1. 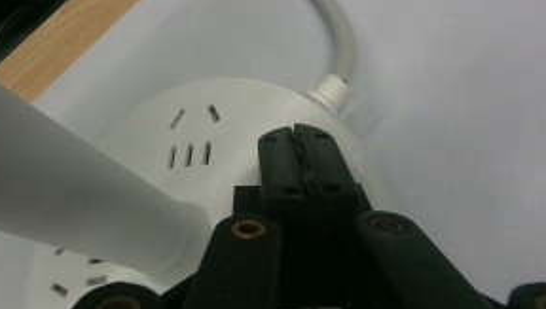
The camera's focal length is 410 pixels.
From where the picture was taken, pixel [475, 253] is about 11.9 cm away.
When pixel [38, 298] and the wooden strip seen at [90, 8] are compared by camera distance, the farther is the wooden strip seen at [90, 8].
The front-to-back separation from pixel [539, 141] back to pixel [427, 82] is 2.0 cm.
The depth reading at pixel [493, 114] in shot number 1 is 13.2 cm.
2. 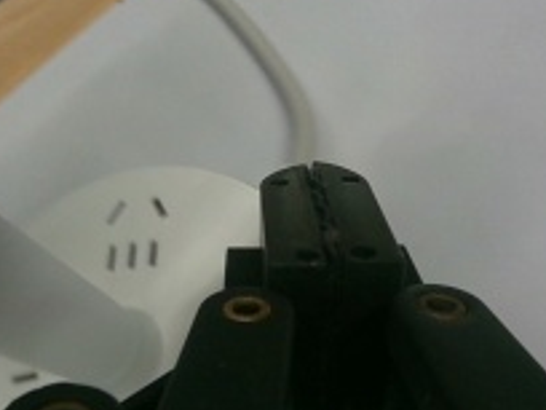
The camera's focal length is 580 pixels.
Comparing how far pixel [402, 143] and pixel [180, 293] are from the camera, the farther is pixel [402, 143].
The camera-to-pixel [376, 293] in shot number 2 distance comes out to 7.9 cm.
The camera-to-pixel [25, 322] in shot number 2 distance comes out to 10.6 cm.
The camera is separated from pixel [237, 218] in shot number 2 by 16.1 cm.
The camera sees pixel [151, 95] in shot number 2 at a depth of 23.2 cm.
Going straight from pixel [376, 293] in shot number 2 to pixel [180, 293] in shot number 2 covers 8.5 cm.
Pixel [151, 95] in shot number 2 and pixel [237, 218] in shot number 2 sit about 9.4 cm from each other.
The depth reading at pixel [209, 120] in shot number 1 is 13.3 cm.
